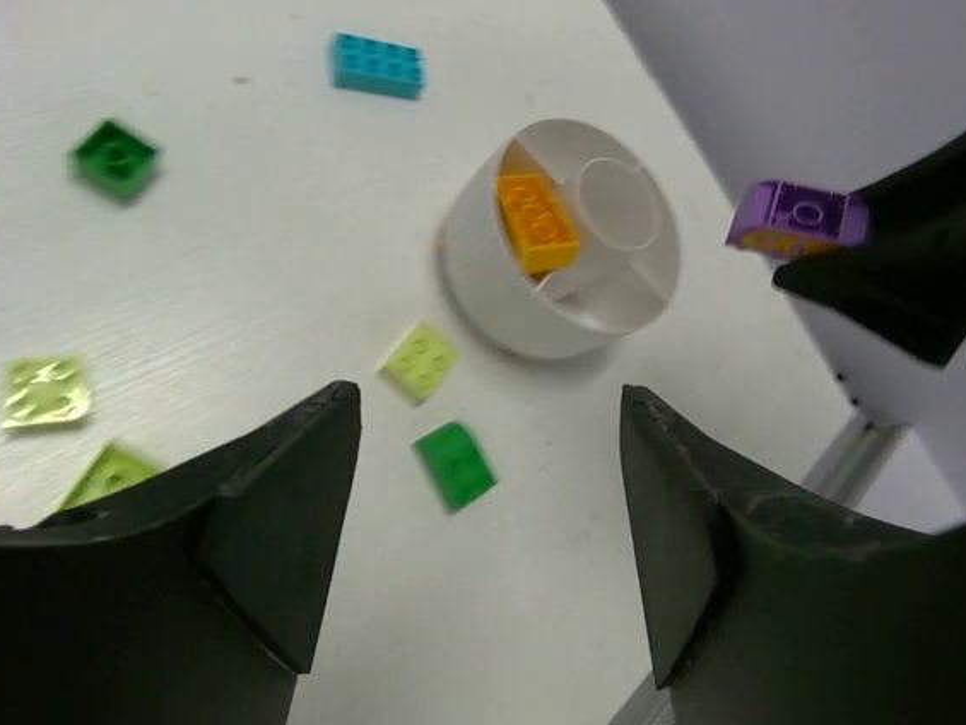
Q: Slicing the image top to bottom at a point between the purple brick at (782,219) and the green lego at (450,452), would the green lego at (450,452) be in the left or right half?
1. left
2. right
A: 1
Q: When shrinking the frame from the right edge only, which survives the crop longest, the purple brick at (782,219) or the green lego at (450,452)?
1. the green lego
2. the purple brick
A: 1
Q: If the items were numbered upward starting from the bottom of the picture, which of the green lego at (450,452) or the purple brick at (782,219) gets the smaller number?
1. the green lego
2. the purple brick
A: 1
